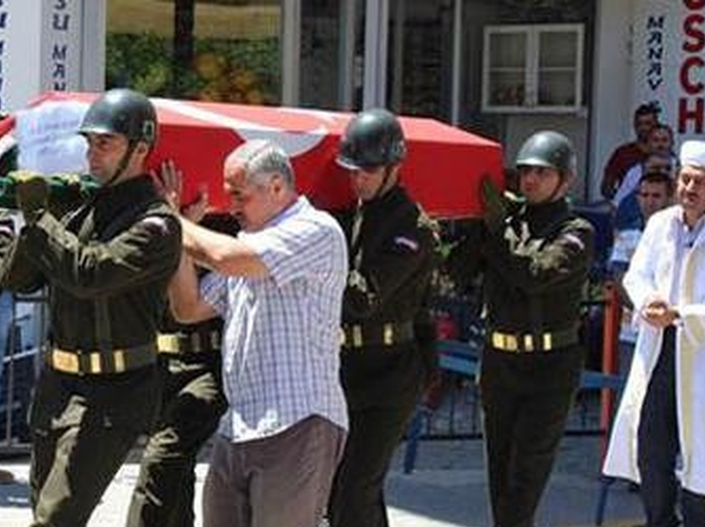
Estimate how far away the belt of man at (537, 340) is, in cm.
733.6
